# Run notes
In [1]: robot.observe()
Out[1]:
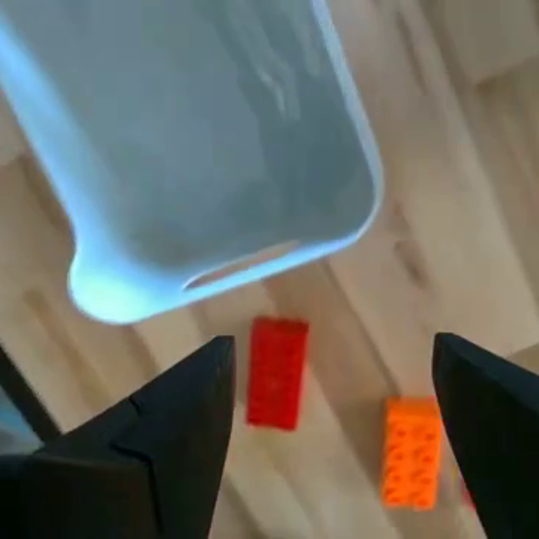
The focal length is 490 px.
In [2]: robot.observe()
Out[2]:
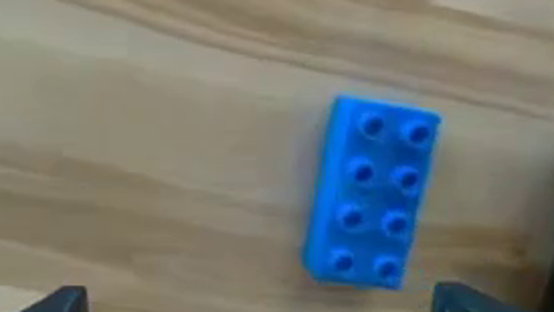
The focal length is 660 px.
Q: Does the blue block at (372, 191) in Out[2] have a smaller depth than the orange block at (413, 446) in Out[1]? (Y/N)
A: Y.
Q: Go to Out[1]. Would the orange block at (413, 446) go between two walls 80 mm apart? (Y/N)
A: Y.
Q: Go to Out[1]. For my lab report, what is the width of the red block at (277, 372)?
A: 33 mm.
